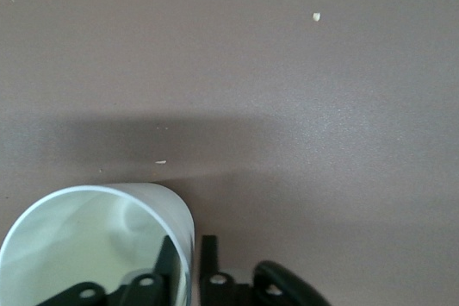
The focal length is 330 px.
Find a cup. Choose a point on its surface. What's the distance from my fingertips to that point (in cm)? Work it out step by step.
Where the fingertips would meet: at (187, 253), depth ≈ 16.4 cm
Cup: at (97, 234), depth ≈ 19.1 cm
Ahead = object depth − fingertip depth = 19.1 − 16.4 = 2.7 cm
Right of the fingertips ≈ -5.4 cm
Down from the fingertips ≈ -0.1 cm
Total distance = √(ahead² + right² + down²) = √(2.7² + (-5.4)² + (-0.1)²) = 6.0 cm
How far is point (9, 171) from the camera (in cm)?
21.2
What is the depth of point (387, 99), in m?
0.19
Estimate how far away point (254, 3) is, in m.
0.20
